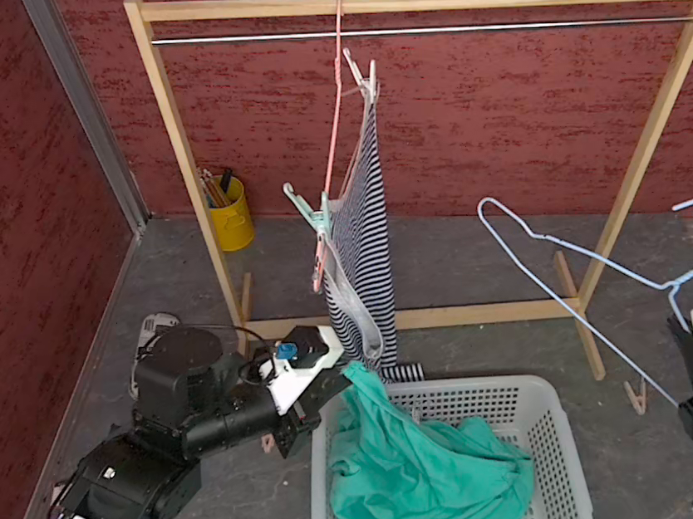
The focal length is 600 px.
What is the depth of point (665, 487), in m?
0.899
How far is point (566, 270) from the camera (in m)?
1.129
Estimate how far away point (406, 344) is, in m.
1.050
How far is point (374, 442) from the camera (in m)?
0.733
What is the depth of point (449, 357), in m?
1.034
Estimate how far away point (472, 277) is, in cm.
115.0
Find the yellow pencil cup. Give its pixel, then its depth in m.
(234, 232), 1.123 m
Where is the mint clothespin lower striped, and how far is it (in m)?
(321, 220), 0.607 m
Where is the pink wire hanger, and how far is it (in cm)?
(318, 266), 59.5 cm
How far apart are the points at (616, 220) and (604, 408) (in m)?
0.310
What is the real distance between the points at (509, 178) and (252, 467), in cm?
70.1
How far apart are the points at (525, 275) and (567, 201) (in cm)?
61.9
